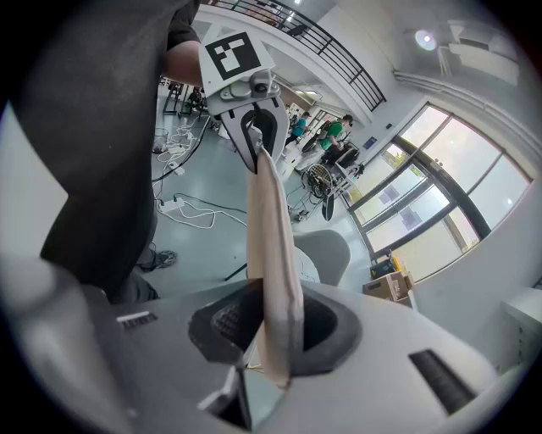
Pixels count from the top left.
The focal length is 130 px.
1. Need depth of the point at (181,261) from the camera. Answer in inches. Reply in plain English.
Looking through the camera, the point at (181,261) is about 33.5 inches away.
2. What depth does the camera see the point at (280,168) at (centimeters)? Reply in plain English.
The z-distance from the camera to the point at (280,168) is 281.2 centimeters.
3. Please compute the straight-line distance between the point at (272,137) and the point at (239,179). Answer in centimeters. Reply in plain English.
Measured point to point, the point at (272,137) and the point at (239,179) are 175.0 centimeters apart.
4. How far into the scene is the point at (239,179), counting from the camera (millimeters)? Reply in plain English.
From where the picture was taken, the point at (239,179) is about 1810 millimeters away.
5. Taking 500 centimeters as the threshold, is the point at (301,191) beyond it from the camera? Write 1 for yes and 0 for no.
0
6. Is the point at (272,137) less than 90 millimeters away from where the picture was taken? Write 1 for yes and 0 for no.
0
